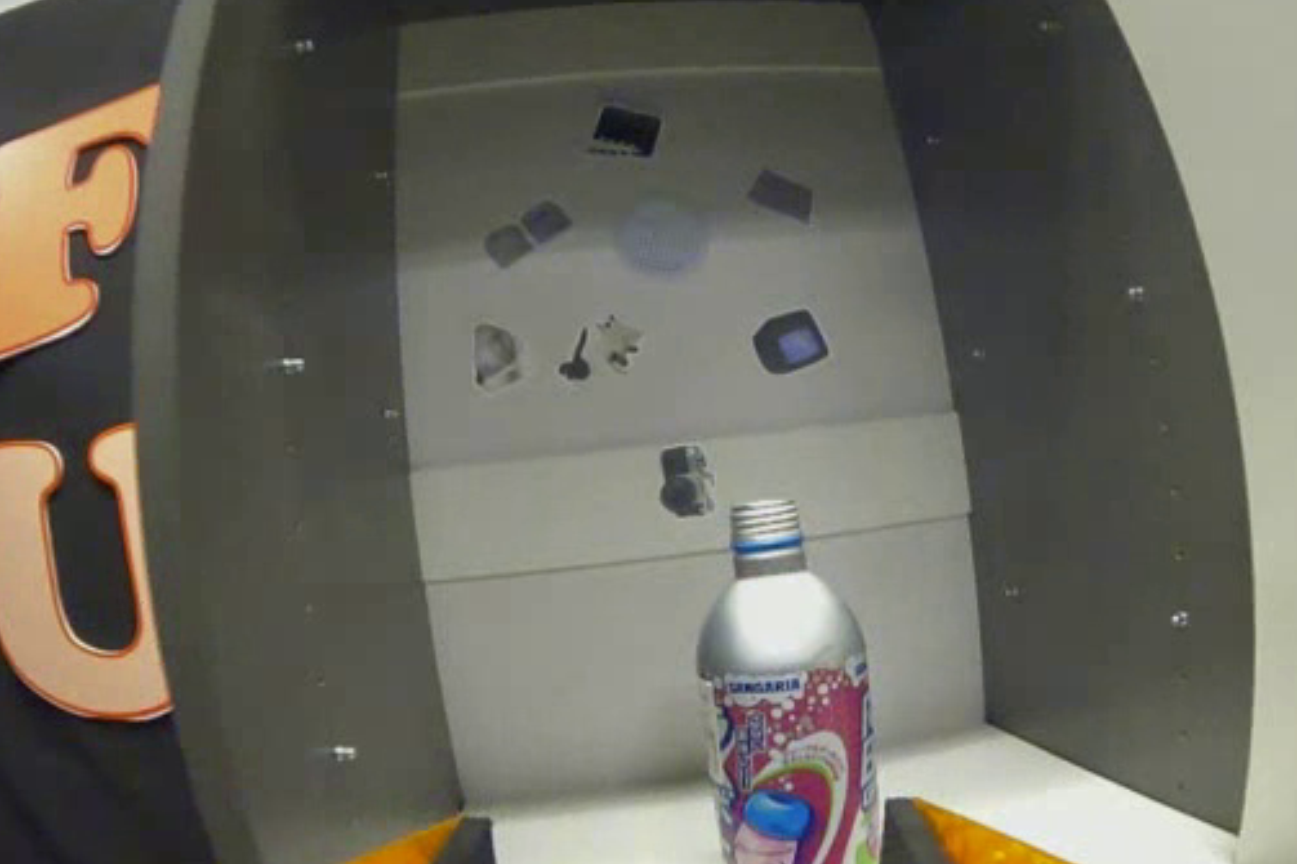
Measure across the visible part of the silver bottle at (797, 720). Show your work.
Actual size: about 5.8 cm
Opposite edges: (712, 732), (871, 711)
Size in the image = sqrt((871 - 712)^2 + (732 - 711)^2) = 160 px
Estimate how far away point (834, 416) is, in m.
0.54
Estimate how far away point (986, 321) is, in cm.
48.7
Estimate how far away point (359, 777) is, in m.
0.30
